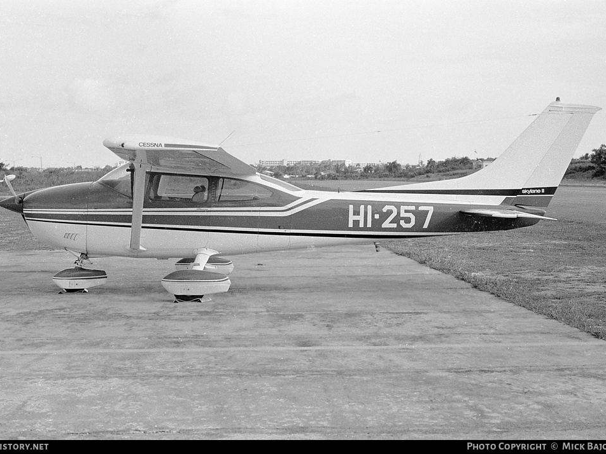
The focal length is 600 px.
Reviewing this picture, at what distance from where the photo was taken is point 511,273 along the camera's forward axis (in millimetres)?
10379

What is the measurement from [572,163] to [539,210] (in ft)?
180

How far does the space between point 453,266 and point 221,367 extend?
21.5 feet

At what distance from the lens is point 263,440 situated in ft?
12.7

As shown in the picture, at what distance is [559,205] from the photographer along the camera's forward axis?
26.9 meters

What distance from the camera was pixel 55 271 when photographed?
10577 millimetres

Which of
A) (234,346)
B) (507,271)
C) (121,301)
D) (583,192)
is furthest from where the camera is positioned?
(583,192)

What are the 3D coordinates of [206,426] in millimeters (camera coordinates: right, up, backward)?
(-659, -1362, -4081)

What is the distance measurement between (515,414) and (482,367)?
42.4 inches

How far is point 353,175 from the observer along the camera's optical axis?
41402 mm

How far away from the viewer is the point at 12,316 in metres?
7.24

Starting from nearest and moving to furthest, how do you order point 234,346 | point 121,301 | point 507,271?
point 234,346 < point 121,301 < point 507,271

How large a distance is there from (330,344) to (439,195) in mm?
3926

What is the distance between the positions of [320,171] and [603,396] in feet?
130

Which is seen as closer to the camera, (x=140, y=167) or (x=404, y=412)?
(x=404, y=412)

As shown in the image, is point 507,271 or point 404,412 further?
point 507,271

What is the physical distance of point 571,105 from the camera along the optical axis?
29.0 feet

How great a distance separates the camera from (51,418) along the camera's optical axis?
13.6 ft

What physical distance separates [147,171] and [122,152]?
3.52 ft

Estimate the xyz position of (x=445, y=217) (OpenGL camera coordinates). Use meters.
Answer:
(2.14, 0.14, -8.98)

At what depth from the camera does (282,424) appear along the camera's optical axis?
4120mm

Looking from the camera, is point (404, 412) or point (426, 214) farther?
point (426, 214)

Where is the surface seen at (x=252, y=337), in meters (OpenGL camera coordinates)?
(-0.54, -1.18, -6.41)
